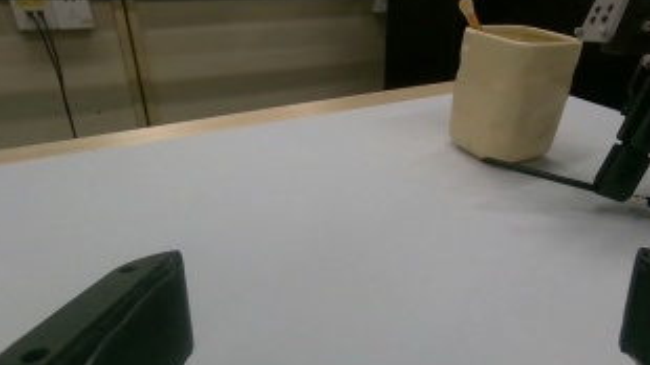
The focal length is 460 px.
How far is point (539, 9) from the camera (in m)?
1.143
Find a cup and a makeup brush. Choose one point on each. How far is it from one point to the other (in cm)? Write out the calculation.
Cup: at (518, 59), depth ~ 36.7 cm
Makeup brush: at (472, 17), depth ~ 40.0 cm
Difference across the image ~ 5.8 cm
Depth difference = 40.0 - 36.7 = 3.3 cm
Distance = sqrt(difference across the image**2 + depth difference**2) = sqrt(5.8**2 + 3.3**2) = 6.7 cm
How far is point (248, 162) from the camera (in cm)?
40.1
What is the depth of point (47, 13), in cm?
114.7
